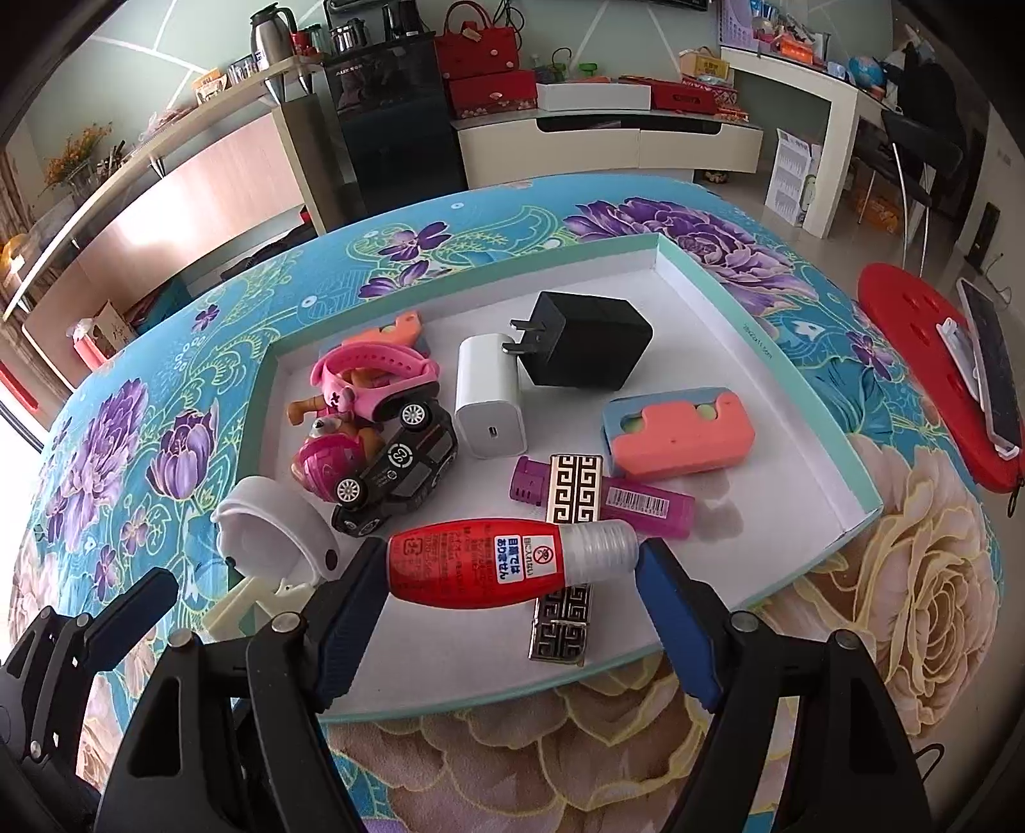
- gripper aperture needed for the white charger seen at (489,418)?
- roughly 0.026 metres
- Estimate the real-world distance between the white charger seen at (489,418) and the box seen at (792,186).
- Estimated: 1.747 metres.
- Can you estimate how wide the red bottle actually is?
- About 0.025 metres, judging by the image.
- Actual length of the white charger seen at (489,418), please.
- Estimated 0.057 metres.
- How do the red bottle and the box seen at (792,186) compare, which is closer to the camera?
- The red bottle is closer.
